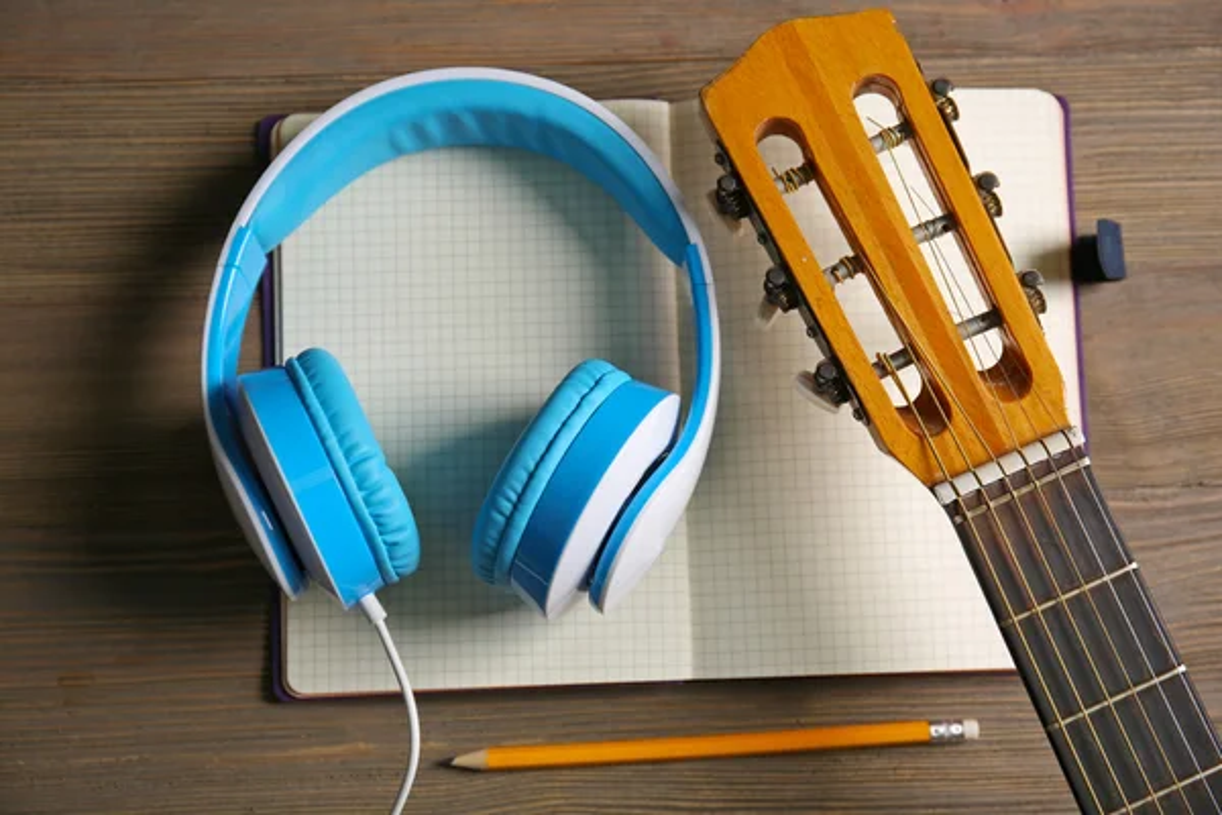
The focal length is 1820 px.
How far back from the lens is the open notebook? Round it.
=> 0.65 metres
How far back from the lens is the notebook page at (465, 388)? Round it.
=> 0.64 metres
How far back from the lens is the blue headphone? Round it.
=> 0.57 metres
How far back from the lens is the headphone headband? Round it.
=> 0.63 metres
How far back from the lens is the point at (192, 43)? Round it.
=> 0.66 metres
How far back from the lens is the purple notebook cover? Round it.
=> 0.65 metres
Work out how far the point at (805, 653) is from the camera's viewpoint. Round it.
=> 0.64 metres
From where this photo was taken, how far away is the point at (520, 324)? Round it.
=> 0.65 metres
